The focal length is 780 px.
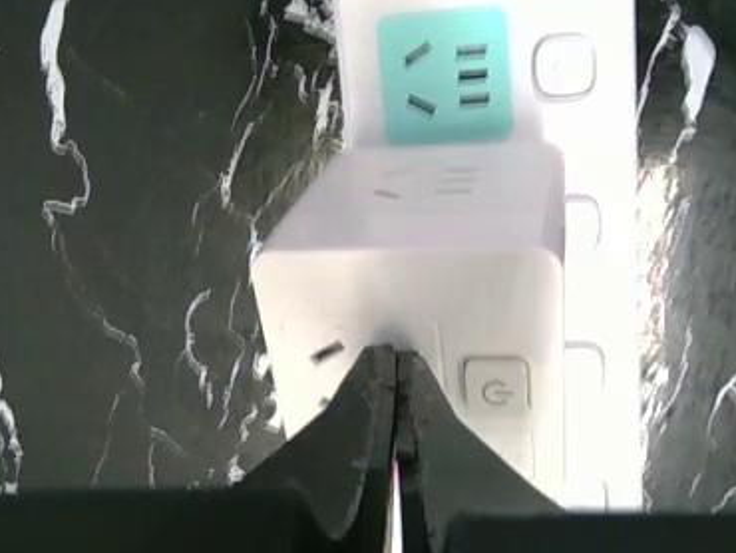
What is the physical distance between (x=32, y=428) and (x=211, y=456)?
67 millimetres

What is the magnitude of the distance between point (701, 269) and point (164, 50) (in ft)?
0.591

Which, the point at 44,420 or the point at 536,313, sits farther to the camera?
the point at 44,420

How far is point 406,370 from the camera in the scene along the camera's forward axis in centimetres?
13.3

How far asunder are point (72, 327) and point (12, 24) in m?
0.101

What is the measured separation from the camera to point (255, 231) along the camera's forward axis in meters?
0.254

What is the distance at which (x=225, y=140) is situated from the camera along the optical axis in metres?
0.248

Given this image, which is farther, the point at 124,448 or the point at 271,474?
the point at 124,448

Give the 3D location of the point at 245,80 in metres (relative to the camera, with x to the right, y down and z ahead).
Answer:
(-0.038, -0.061, 0.243)

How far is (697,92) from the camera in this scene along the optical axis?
222 millimetres

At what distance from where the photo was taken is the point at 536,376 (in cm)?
14.5

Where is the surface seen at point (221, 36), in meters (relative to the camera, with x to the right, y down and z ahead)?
(-0.045, -0.074, 0.240)

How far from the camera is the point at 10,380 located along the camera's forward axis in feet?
0.927

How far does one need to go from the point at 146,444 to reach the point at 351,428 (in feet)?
0.650

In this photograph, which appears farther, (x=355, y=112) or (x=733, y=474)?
(x=733, y=474)

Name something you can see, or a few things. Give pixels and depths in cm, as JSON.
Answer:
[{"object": "white plug block", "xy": [406, 257], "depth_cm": 14.0}, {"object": "strip", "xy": [603, 207], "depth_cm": 20.6}]

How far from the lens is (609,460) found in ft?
0.736

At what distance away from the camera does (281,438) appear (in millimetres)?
272
